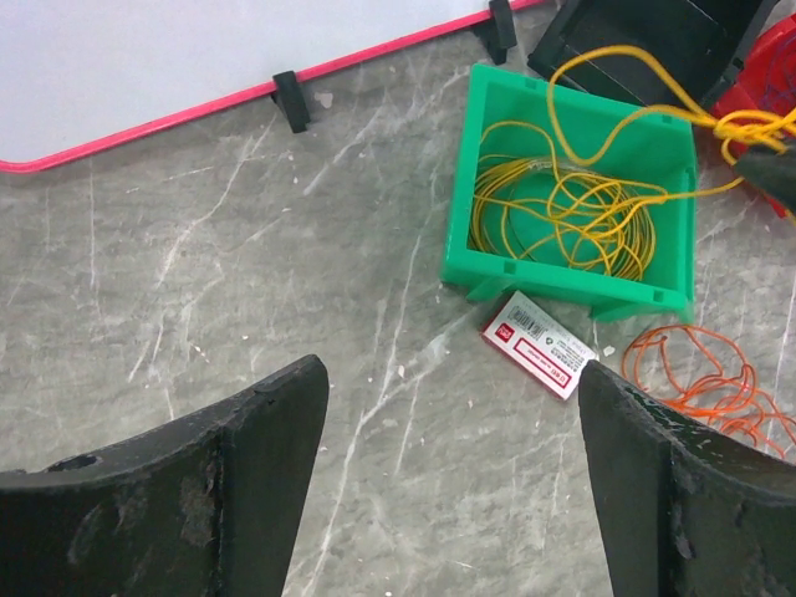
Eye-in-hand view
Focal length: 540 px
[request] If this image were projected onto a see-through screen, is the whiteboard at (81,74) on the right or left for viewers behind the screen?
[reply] Right.
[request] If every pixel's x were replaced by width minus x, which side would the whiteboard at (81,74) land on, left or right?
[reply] Right.
